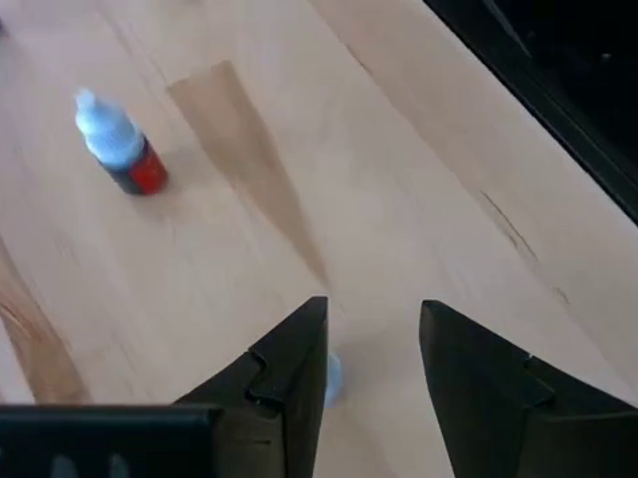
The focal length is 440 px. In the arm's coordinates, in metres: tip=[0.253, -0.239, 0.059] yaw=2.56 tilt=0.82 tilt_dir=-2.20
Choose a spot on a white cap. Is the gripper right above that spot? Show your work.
White cap: pixel (114, 138)
Going straight down, the gripper lands at: (363, 368)
Offset right in the image ≈ -0.088 m
Offset up in the image ≈ 0.068 m
Image right, in the arm's axes = (cos(yaw), sin(yaw)) = (cos(2.56), sin(2.56)) = (-0.836, 0.549)
Image up, in the arm's axes = (-sin(yaw), cos(yaw)) = (-0.549, -0.836)
Move = offset right × image right + offset up × image up = -0.088 × (-0.836, 0.549) + 0.068 × (-0.549, -0.836) = (0.036, -0.105) m
New position = tip + move = (0.253, -0.239) + (0.036, -0.105) = (0.289, -0.344) m
Length of the move = √(0.036² + (-0.105)²) = 0.111 m
Lined up (within 0.02 m)? 0.111 ≥ 0.02, so no
